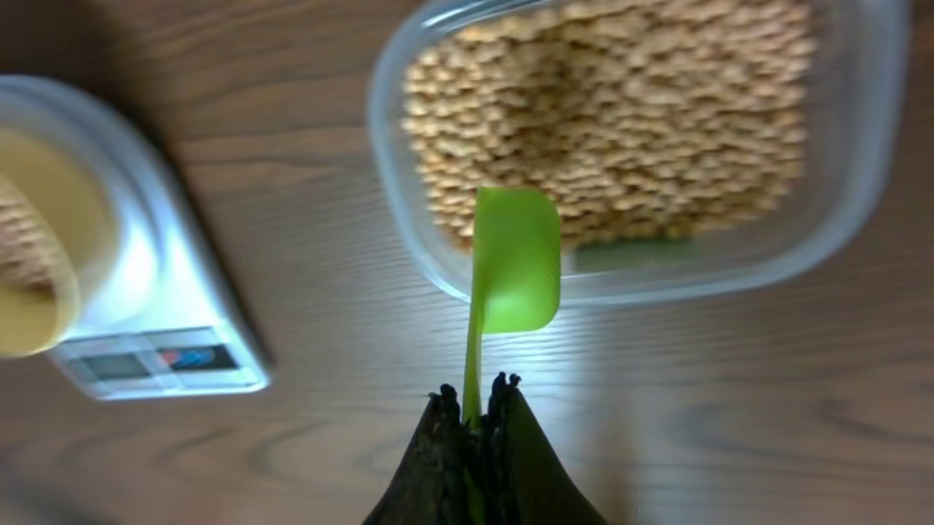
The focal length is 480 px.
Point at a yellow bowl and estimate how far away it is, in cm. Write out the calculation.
Position in the image: (50, 181)
Edges: (58, 149), (58, 341)
Size in the image = 341 - 149 = 192 px
True size: about 9.4 cm
Distance from the camera = focal length * true size / size in the image = 480 * 9.4 / 192 = 23.5 cm
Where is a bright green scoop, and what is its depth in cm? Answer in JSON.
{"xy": [517, 223], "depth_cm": 12.3}
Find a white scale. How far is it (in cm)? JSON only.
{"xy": [161, 341], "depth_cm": 31.2}
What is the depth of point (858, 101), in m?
0.141
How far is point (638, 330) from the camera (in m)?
0.268
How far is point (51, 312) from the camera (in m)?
0.260
